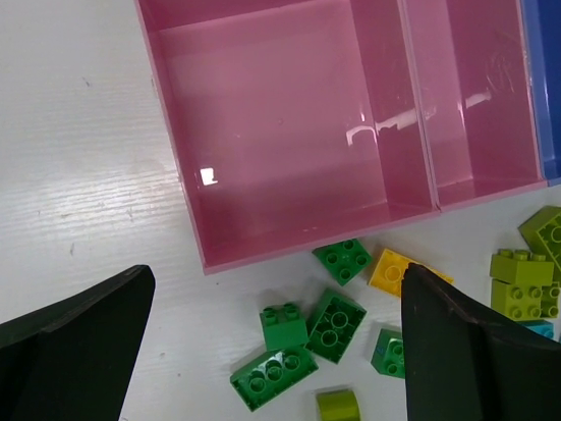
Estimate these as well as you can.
**Question:** When the gripper slides sideways to push the lime slope brick at (552, 233), which side of the gripper leads, right or left, from the camera's view?
**Answer:** Right

**Question:** To tow the dark green lego at (346, 258) farther from the lime slope brick at (552, 233), which way should the robot drag it, right or left?
**Answer:** Left

**Question:** Taking the gripper as zero, is the yellow brick at (387, 278)'s sideways error toward the camera's right or left?
**Answer:** Right

